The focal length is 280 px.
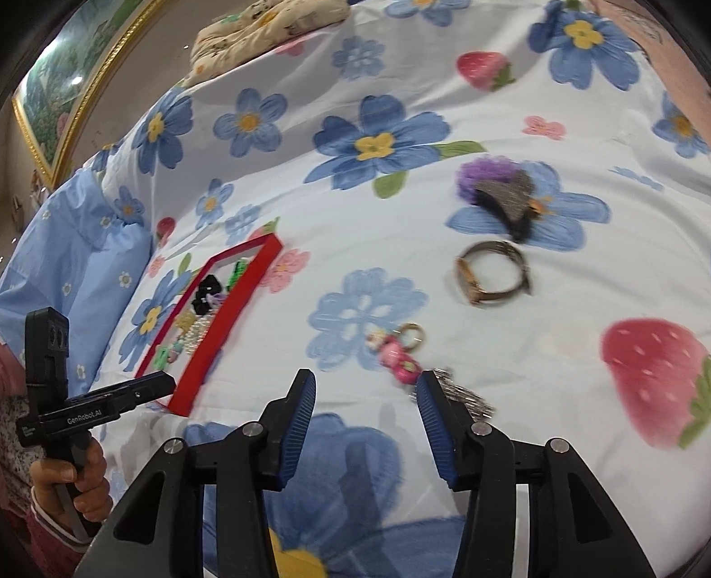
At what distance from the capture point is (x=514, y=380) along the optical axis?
14.3 cm

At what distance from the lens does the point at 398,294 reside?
243 millimetres

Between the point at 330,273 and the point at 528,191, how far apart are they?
0.732ft

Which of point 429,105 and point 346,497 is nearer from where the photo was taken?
point 346,497

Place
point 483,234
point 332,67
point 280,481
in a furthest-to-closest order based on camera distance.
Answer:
point 332,67, point 483,234, point 280,481

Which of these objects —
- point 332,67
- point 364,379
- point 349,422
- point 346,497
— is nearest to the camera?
point 346,497

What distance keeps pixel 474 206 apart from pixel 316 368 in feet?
0.77

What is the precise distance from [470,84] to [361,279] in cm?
45.7

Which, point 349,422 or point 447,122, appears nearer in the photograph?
point 349,422

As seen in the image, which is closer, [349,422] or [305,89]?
[349,422]

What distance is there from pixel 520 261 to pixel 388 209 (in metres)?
0.19

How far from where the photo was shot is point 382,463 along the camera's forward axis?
13.1cm

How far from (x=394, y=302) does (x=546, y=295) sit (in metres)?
0.13

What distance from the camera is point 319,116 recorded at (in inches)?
19.62

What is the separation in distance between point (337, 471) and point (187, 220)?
29.99 inches

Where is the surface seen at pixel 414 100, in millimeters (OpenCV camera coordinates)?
(114, -377, 451)

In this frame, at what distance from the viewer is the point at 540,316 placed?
0.539 feet

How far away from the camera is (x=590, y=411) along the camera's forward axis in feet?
0.34

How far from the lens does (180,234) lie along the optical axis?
663 millimetres

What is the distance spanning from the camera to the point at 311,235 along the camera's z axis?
1.249 ft

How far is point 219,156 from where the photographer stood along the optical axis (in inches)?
22.04

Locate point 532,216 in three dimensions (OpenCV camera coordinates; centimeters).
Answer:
(17.5, -7.5, 22.9)

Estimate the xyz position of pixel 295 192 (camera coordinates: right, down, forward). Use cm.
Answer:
(-11.1, -18.0, 48.7)
